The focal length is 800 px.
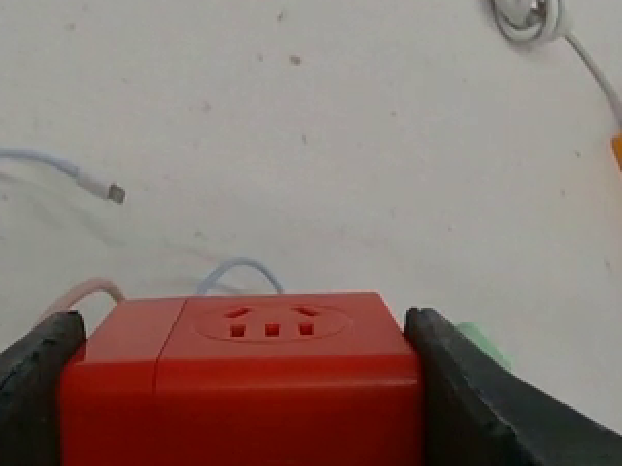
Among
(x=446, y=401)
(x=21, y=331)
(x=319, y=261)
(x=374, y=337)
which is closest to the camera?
(x=446, y=401)

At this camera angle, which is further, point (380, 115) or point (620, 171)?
point (620, 171)

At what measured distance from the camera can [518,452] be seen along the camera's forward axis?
0.086m

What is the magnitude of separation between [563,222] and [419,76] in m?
0.144

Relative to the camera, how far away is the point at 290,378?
12.7cm

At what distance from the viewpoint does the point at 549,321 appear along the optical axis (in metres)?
0.505

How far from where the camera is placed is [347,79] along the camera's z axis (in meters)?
0.460

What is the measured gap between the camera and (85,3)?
370 mm

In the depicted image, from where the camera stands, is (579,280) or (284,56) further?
(579,280)

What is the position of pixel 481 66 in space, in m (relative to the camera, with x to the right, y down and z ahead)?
(0.115, -0.113, 0.541)

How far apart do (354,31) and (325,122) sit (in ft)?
0.233

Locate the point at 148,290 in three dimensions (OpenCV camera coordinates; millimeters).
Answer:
(-71, 25, 349)

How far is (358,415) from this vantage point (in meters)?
0.125

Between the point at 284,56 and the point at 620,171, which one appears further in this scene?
the point at 620,171

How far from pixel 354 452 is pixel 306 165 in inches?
12.06

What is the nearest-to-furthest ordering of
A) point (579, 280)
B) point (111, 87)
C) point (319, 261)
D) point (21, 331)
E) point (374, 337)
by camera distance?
point (374, 337), point (21, 331), point (111, 87), point (319, 261), point (579, 280)

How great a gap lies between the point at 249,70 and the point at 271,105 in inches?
0.86

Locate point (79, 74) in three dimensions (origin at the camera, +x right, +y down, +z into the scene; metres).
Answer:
(-0.105, -0.072, 0.357)

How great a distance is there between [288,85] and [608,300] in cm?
27.6

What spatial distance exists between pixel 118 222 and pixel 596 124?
1.322 ft

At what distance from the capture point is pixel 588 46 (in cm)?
63.0

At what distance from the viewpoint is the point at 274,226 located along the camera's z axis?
0.399 m

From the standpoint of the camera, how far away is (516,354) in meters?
0.478
